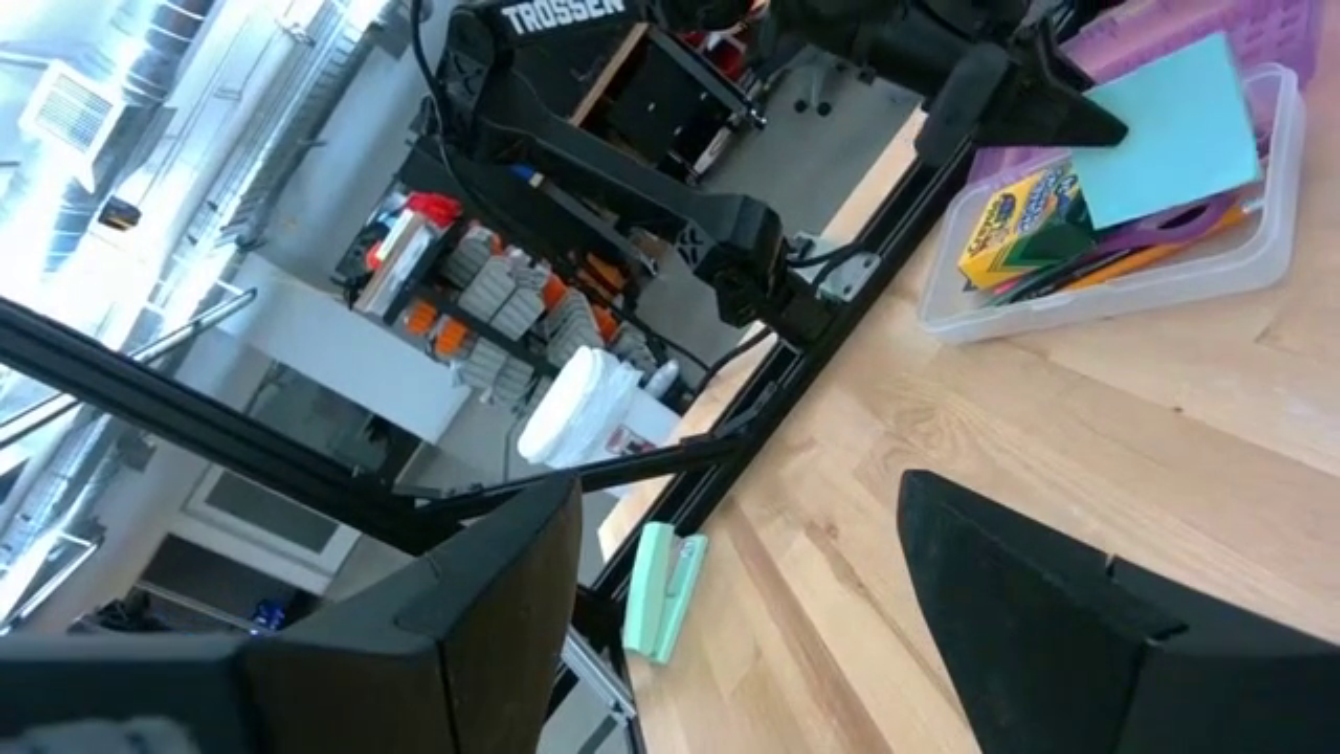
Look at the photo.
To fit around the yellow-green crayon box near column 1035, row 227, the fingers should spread 0.08 m.
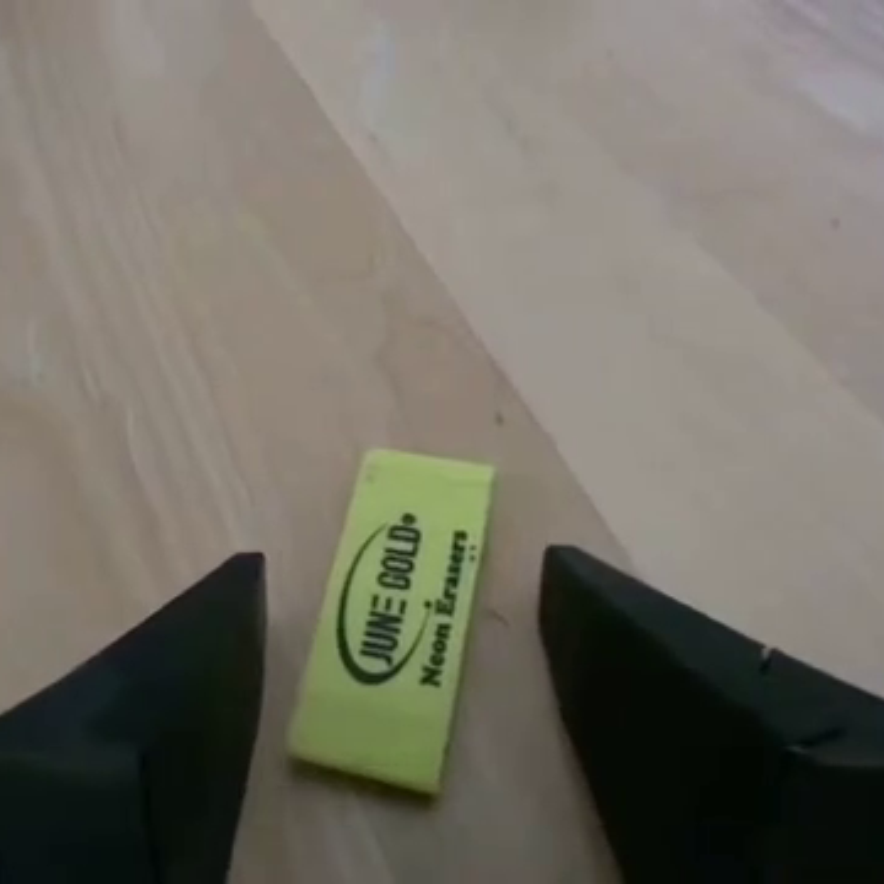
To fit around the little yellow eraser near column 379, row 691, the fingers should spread 0.02 m.
